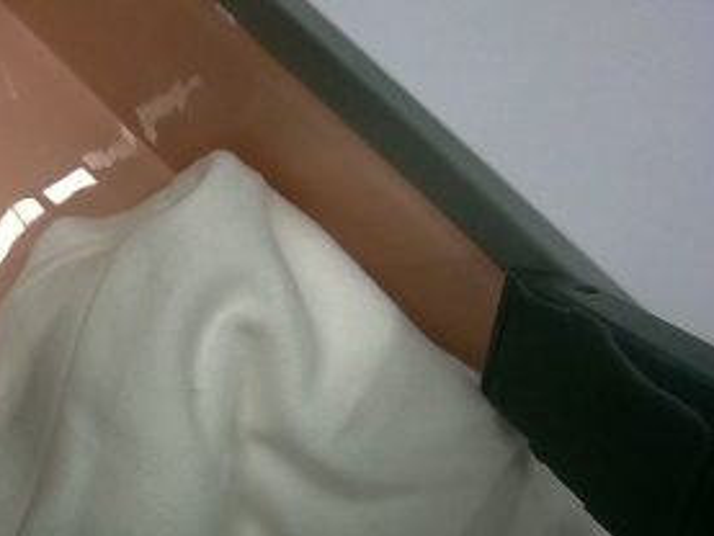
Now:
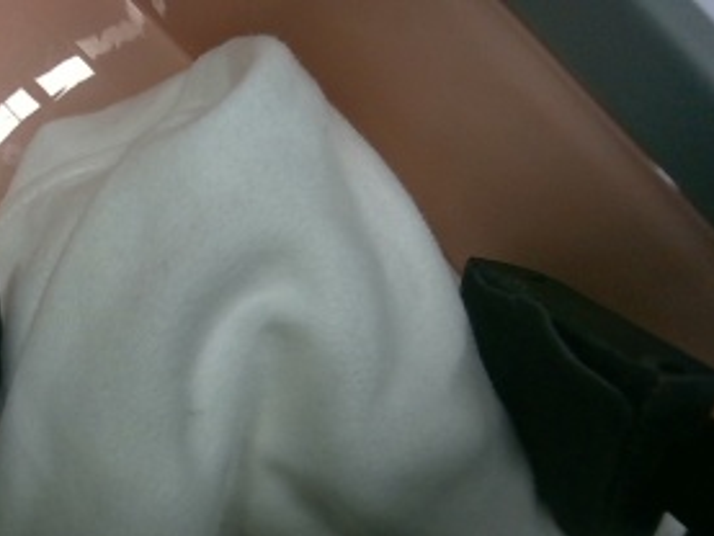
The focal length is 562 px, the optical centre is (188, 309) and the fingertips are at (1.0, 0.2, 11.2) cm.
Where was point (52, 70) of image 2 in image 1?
[61, 180]
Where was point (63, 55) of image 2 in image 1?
[70, 167]
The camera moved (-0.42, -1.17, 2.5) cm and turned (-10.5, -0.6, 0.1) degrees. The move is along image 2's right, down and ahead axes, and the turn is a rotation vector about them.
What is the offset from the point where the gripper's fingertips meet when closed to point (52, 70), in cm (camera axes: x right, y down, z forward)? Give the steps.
Same point in image 1: (61, 180)
Lens distortion: small
Without the rotation = (61, 180) rotated by (10.5, 0.6, -0.1) degrees = (59, 66)
Parallax in x = 59 - 52 = 7 px, too small to triangulate
Depth by eye: about 15.1 cm
Right of the camera = (x - centre x) * depth / focal length = (52 - 188) * 15.1 / 562 = -3.7 cm
Down from the camera = (y - centre y) * depth / focal length = (70 - 309) * 15.1 / 562 = -6.4 cm
From the fingertips = (right, down, depth) - fingertips = (-3.7, -6.4, 15.1) - (1.0, 0.2, 11.2) = (-4.7, -6.6, 3.9) cm
Between the fingers? no
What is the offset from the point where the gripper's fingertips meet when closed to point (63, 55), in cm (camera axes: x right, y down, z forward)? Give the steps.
Same point in image 1: (70, 167)
Lens distortion: small
Without the rotation = (70, 167) rotated by (10.5, 0.6, -0.1) degrees = (68, 51)
Parallax in x = 68 - 63 = 5 px, too small to triangulate
Depth by eye: about 15.1 cm
Right of the camera = (x - centre x) * depth / focal length = (63 - 188) * 15.1 / 562 = -3.4 cm
Down from the camera = (y - centre y) * depth / focal length = (55 - 309) * 15.1 / 562 = -6.8 cm
From the fingertips = (right, down, depth) - fingertips = (-3.4, -6.8, 15.1) - (1.0, 0.2, 11.2) = (-4.4, -7.0, 3.9) cm
Between the fingers? no
